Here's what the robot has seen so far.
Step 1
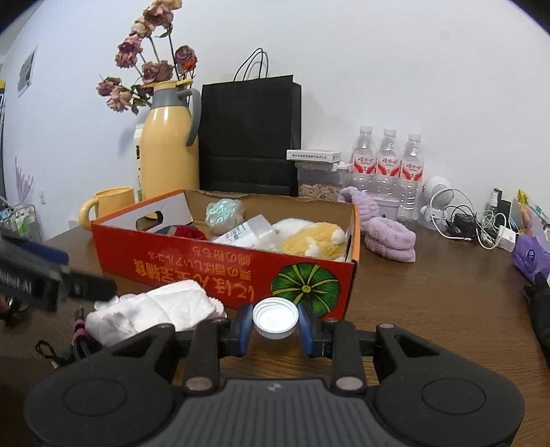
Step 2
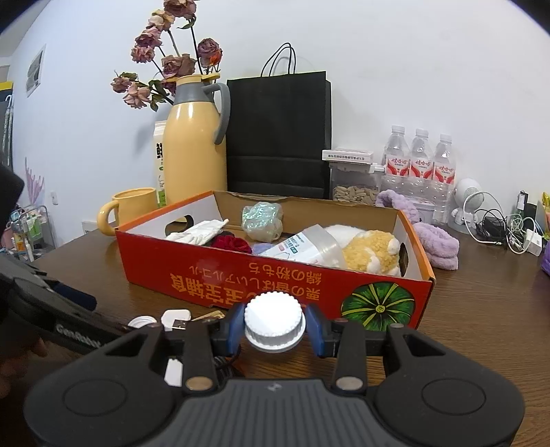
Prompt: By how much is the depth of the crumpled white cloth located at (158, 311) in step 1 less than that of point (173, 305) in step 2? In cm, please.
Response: 6.5 cm.

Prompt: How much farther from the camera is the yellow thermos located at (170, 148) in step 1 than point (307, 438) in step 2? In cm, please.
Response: 44.2 cm.

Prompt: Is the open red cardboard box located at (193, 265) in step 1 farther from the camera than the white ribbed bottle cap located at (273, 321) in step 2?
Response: Yes.

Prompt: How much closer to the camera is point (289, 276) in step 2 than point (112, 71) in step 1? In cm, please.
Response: 50.3 cm.

